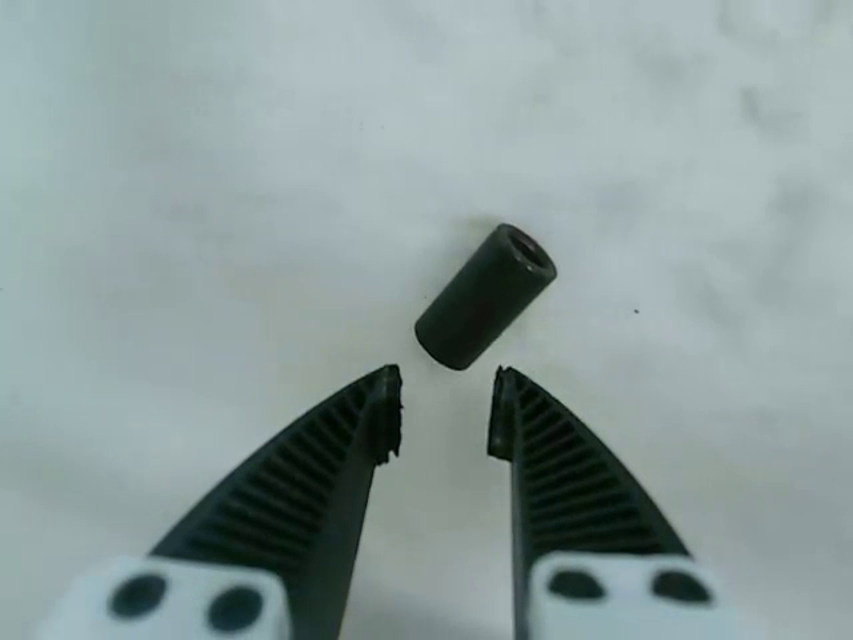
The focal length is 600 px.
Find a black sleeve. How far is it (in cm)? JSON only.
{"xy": [483, 300], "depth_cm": 15.1}
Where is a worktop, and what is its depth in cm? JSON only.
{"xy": [161, 160], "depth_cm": 17.2}
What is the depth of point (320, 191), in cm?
16.2
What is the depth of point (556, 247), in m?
0.15
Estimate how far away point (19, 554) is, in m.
0.27
